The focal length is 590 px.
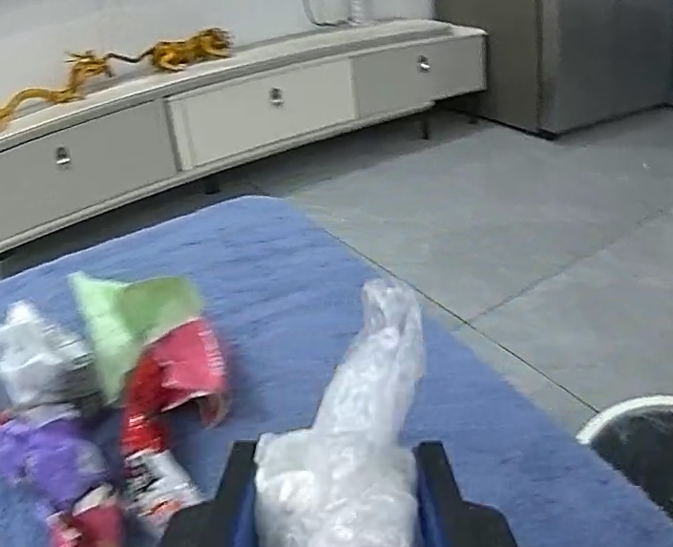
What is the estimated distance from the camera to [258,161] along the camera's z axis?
78.94 inches

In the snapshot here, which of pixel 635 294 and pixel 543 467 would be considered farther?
pixel 635 294

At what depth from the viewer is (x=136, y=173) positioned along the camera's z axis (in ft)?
5.038

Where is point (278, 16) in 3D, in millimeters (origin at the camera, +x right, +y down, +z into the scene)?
(-198, -877, 1857)

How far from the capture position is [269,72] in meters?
1.633

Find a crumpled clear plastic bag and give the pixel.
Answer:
(348, 502)

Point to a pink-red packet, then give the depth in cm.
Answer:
[181,378], 30.0 cm

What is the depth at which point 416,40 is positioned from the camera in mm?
1862

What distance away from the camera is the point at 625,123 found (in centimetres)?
215.9

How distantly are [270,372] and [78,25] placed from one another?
5.174 ft

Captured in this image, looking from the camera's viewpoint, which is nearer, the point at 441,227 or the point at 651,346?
the point at 651,346

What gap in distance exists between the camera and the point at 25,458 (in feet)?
0.902

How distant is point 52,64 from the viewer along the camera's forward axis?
150.9cm

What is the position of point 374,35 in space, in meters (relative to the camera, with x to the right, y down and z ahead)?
(0.124, -0.781, 1.810)

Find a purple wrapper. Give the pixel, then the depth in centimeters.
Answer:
[43,464], 24.3 centimeters

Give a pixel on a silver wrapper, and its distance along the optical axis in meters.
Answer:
(33,368), 0.283 meters

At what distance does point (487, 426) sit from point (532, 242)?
1.175m

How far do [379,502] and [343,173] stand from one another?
179.3cm

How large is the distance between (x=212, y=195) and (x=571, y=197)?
1.095m

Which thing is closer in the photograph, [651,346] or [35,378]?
[35,378]

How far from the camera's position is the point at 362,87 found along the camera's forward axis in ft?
5.983

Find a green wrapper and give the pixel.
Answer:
(134, 311)
